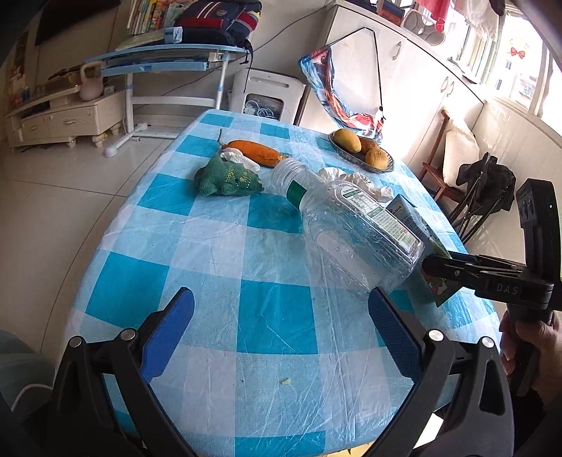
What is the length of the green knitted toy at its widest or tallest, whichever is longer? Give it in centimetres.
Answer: ~6.5 cm
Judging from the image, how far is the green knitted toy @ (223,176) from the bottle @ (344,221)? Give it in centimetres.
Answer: ~12.0 cm
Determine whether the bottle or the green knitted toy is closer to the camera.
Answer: The bottle
